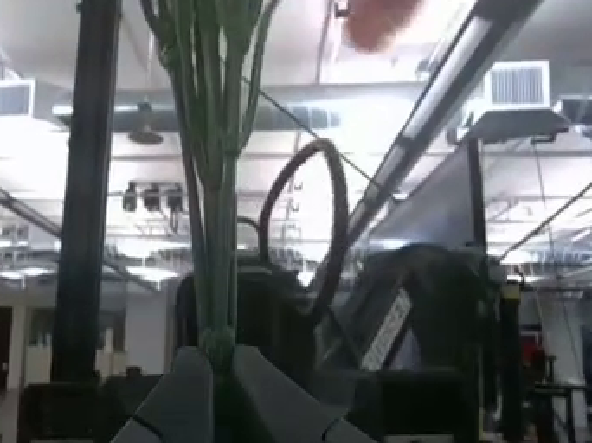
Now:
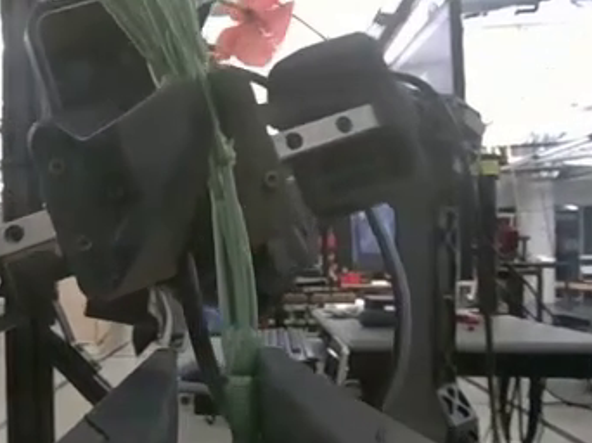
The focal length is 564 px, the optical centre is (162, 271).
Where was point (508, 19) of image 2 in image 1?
[525, 147]
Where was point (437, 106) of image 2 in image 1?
[459, 253]
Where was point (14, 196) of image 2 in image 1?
[67, 306]
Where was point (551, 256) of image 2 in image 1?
[580, 379]
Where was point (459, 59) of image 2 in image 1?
[479, 196]
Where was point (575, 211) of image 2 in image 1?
out of view
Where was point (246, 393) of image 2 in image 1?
on the gripper
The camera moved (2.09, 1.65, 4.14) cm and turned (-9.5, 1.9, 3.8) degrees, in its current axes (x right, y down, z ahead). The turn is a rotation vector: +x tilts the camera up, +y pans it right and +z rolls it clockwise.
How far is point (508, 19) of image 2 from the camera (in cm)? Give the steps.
Same point in image 1: (525, 147)
Lens distortion: small
With the camera's turn undone = (525, 147) rotated by (9.5, -1.9, -3.8) degrees = (506, 23)
Shift in y = 23 - 19 = 4 px, too small to triangulate
Depth: about 391.9 cm
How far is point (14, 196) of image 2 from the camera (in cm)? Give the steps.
Same point in image 1: (67, 306)
Lens distortion: small
With the camera's turn undone = (67, 306) rotated by (9.5, -1.9, -3.8) degrees = (47, 219)
Shift in x = 47 - 14 = 33 px
Pixels from centre = 47 - 162 = -115 px
Depth = (focal length * move right - pixels from centre * move ahead) / shift = (564 * 2.09 - (-115) * 4.14) / 33 = (1178.76 - (-476.1)) / 33 = 1654.86 / 33 = 50.1 cm
